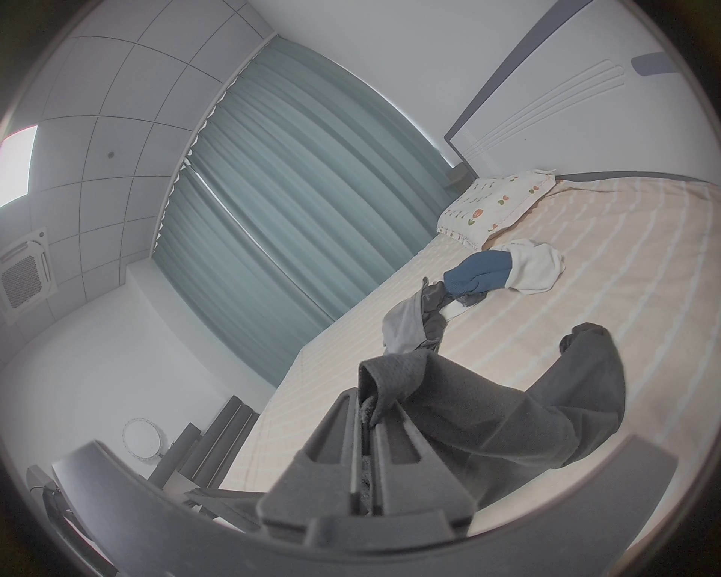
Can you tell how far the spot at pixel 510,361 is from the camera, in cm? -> Somewhere near 28.4 centimetres.
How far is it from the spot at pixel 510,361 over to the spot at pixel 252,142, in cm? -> About 223.2 centimetres, straight-line.
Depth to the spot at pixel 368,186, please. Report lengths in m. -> The spot at pixel 368,186 sits about 1.438 metres away.
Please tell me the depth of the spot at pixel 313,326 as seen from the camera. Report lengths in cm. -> That's 198.5 centimetres.
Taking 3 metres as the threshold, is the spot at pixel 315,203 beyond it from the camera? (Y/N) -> N.
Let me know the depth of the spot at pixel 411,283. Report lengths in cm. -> The spot at pixel 411,283 sits about 96.1 centimetres away.
